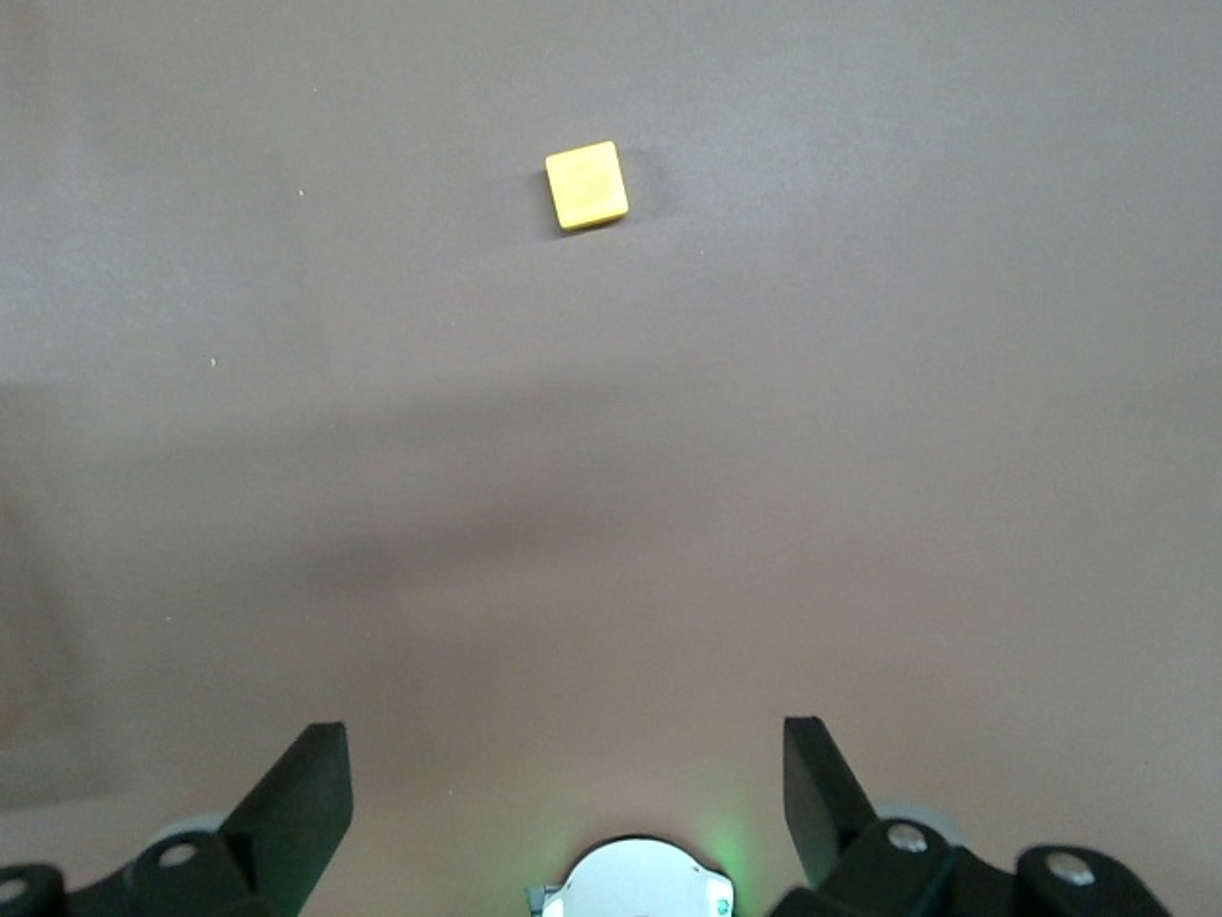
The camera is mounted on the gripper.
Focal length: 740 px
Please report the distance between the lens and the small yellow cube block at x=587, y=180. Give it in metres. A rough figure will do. Approximately 0.52 m.
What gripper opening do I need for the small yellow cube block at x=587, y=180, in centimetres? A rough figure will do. I'd put it at 5 cm.
